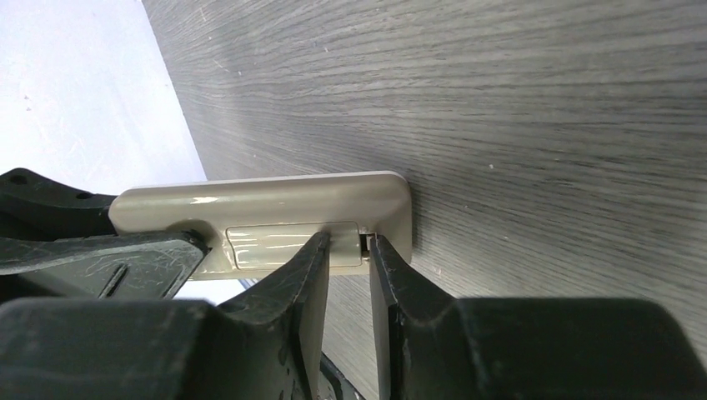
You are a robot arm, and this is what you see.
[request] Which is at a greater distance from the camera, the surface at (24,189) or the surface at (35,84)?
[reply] the surface at (35,84)
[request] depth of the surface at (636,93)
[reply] 7.8 centimetres
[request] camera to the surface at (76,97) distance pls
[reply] 50.1 centimetres
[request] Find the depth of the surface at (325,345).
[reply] 36.4 centimetres
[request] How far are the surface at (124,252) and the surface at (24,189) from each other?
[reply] 8.5 centimetres
